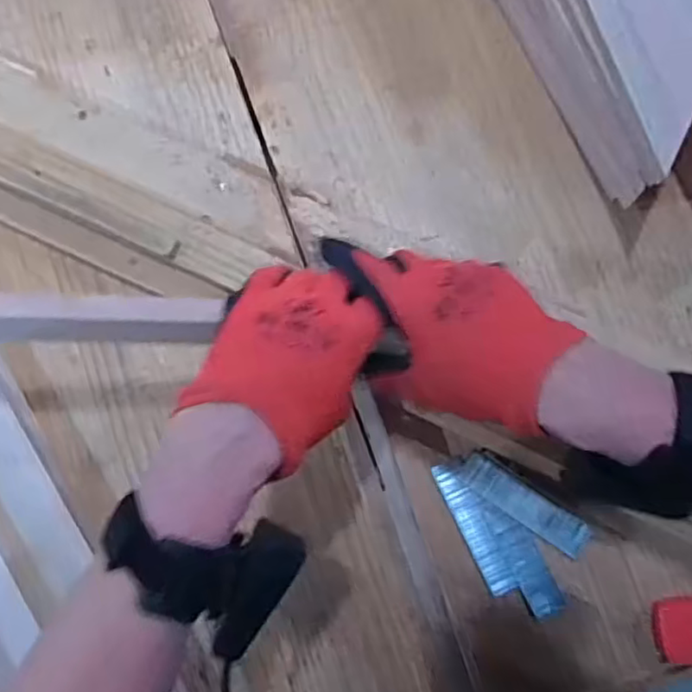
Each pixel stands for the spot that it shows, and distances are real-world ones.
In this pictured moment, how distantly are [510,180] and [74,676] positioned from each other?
49.2 centimetres

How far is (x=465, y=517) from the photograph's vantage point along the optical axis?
553mm

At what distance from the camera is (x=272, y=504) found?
0.561m

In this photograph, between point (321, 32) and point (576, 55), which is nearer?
point (576, 55)

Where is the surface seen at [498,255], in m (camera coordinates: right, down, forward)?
(0.132, -0.078, 0.578)

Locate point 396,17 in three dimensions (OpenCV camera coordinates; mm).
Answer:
(46, -297, 608)

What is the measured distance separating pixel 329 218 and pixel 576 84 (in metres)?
0.222

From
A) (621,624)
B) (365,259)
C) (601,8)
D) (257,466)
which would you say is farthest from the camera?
(621,624)

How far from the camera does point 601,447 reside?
341 millimetres

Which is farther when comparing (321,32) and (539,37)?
(321,32)

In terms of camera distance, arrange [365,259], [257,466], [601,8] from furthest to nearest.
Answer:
[601,8]
[365,259]
[257,466]

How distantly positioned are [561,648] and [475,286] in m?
0.341

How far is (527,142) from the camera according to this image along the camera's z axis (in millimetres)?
584

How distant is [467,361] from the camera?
1.142ft

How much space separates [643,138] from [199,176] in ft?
1.164

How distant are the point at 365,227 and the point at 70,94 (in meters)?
0.302

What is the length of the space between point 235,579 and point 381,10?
0.510 metres

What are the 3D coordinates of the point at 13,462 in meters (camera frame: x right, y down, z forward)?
(-0.285, 0.100, 0.554)

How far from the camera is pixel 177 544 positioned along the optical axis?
30.4 cm

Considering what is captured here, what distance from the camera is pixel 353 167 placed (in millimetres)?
594

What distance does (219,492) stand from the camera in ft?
1.025

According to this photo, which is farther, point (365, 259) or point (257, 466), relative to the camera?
point (365, 259)

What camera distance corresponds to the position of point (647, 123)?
45.5 cm
